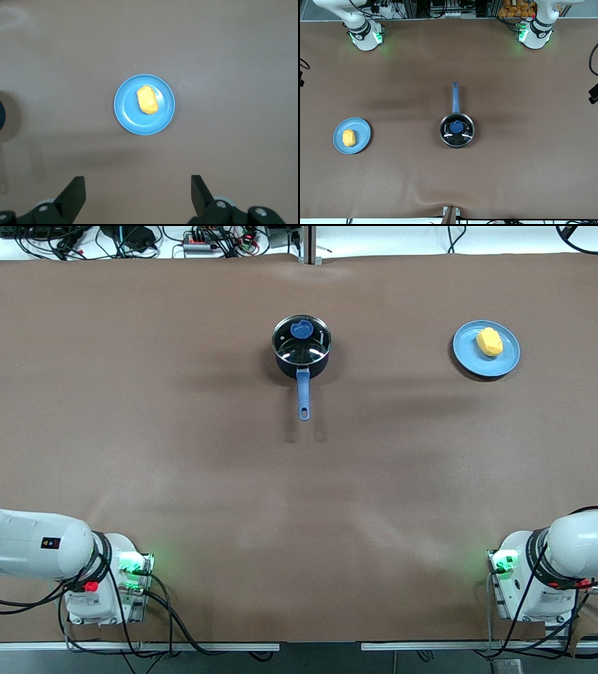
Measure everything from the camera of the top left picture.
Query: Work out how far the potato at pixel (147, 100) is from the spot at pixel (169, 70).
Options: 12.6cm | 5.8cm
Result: 12.6cm
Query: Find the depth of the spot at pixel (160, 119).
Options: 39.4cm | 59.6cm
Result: 59.6cm
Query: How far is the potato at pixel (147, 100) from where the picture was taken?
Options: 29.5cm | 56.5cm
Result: 56.5cm
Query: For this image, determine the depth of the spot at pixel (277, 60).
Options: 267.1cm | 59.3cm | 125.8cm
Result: 59.3cm
